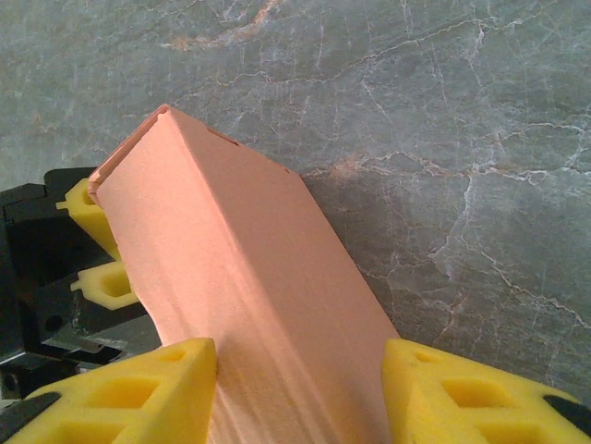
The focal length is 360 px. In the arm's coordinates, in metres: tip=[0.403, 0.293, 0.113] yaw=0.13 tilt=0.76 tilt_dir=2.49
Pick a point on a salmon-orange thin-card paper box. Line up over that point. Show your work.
Salmon-orange thin-card paper box: at (236, 261)
Going straight down, the gripper lands at: (300, 355)
Gap right in the picture ≈ -0.014 m
Gap up in the picture ≈ 0.025 m
Picture right, in the arm's axes = (cos(yaw), sin(yaw)) = (cos(0.13), sin(0.13)) = (0.992, 0.130)
Picture up, in the arm's axes = (-sin(yaw), cos(yaw)) = (-0.130, 0.992)
Move = gap right · picture right + gap up · picture up = -0.014 · (0.992, 0.130) + 0.025 · (-0.130, 0.992) = (-0.017, 0.023) m
Target = tip + move = (0.403, 0.293) + (-0.017, 0.023) = (0.386, 0.316) m
Length of the move = √((-0.017)² + 0.023²) = 0.029 m
Lined up already (within 0.02 m)? 0.029 ≥ 0.02, so no
